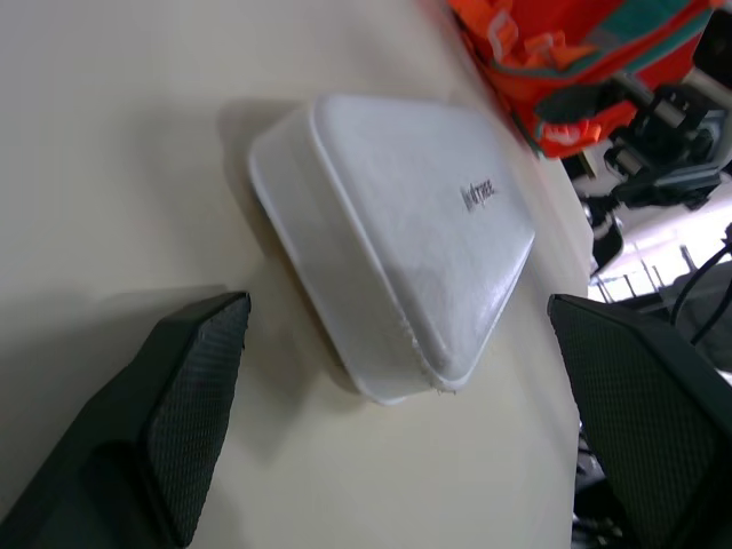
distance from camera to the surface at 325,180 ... 10 cm.
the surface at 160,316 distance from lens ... 9 cm.
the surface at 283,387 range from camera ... 10 cm.
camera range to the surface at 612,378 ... 8 cm.
